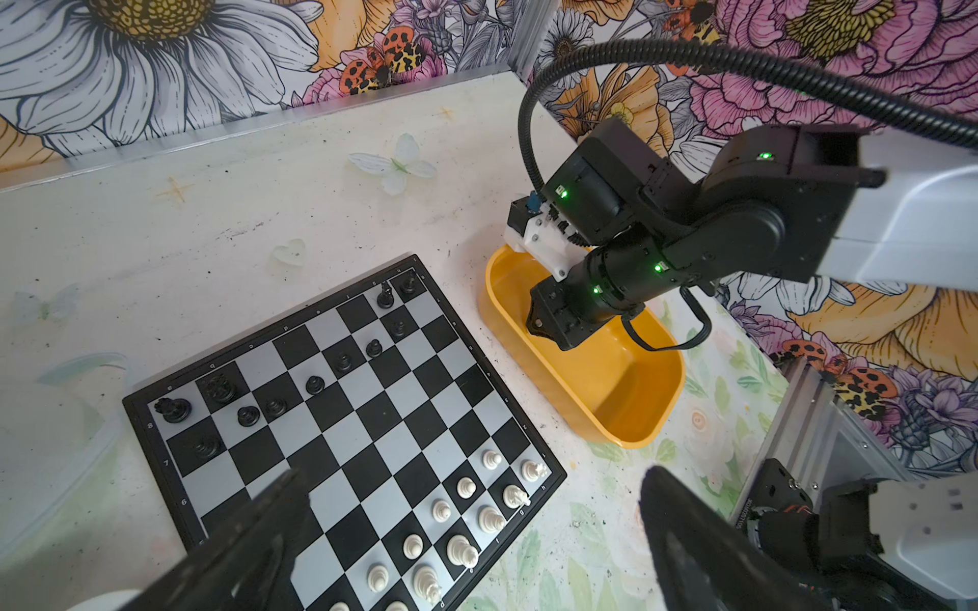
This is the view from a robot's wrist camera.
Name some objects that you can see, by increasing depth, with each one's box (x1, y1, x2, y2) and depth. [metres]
1. white chess piece: [413, 565, 442, 606], 0.262 m
2. white chess piece: [368, 564, 388, 593], 0.270 m
3. black chess piece: [154, 398, 192, 424], 0.271 m
4. black chess piece: [194, 435, 221, 459], 0.274 m
5. white chess piece: [447, 535, 479, 568], 0.278 m
6. white chess piece: [403, 534, 423, 560], 0.285 m
7. black chess piece: [237, 406, 260, 427], 0.285 m
8. black chess piece: [205, 373, 237, 405], 0.290 m
9. white chess piece: [432, 499, 452, 523], 0.306 m
10. white chess piece: [478, 506, 506, 534], 0.311 m
11. white chess piece: [503, 485, 531, 509], 0.317 m
12. black and white chessboard: [124, 256, 566, 611], 0.323 m
13. white chess piece: [522, 460, 550, 482], 0.342 m
14. yellow plastic bin: [479, 246, 685, 449], 0.434 m

